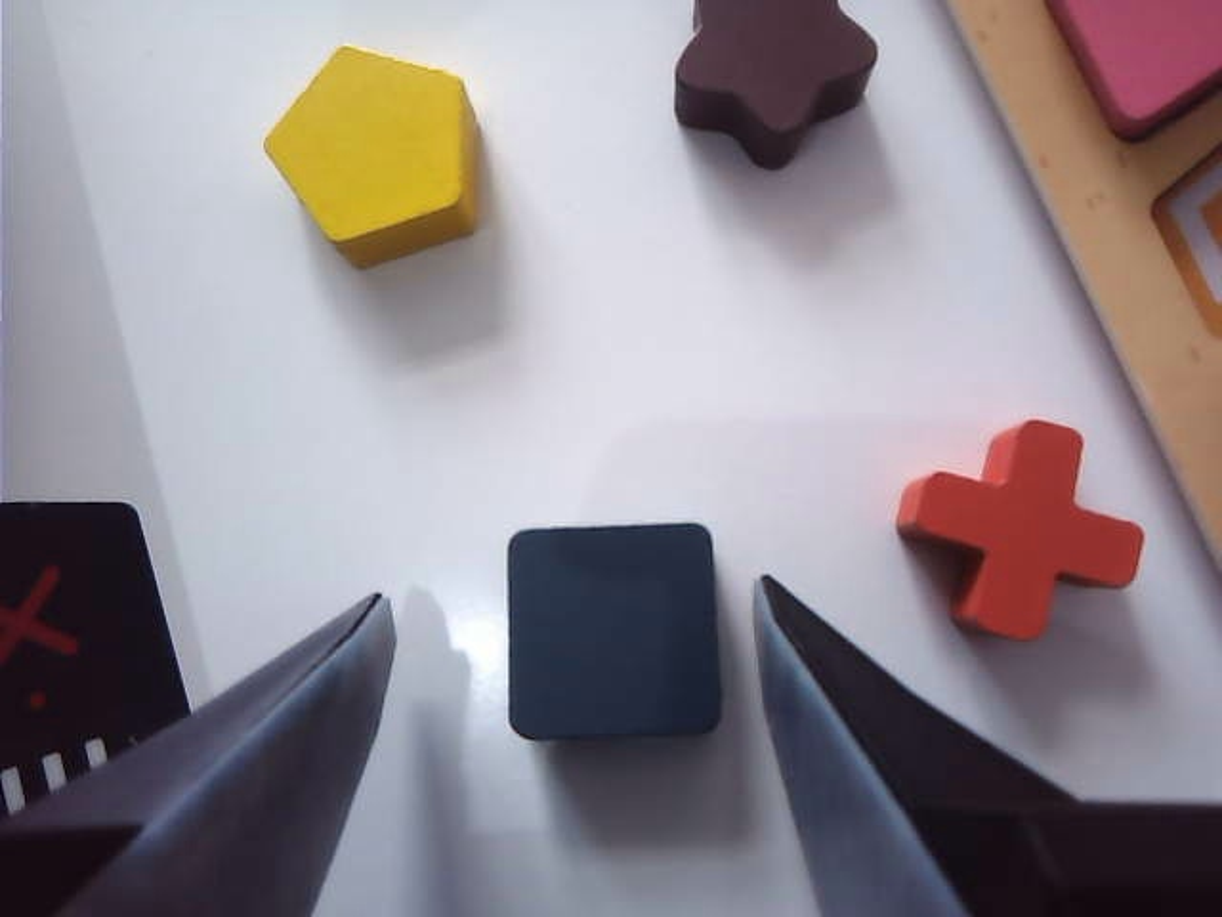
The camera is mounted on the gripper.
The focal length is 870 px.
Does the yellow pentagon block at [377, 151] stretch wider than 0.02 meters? yes
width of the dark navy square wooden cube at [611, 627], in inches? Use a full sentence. The width across the dark navy square wooden cube at [611, 627] works out to 1.3 inches.
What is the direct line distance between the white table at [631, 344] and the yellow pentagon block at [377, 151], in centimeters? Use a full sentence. The estimated distance from the yellow pentagon block at [377, 151] to the white table at [631, 344] is 5.4 centimeters.
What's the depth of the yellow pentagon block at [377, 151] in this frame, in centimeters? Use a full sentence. The yellow pentagon block at [377, 151] lies at roughly 14.7 centimeters from the camera.
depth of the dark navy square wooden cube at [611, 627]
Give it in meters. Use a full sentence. In this image, the depth of the dark navy square wooden cube at [611, 627] is roughly 0.136 meters.
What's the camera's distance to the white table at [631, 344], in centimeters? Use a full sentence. The white table at [631, 344] appears at a camera distance of 15.5 centimeters.
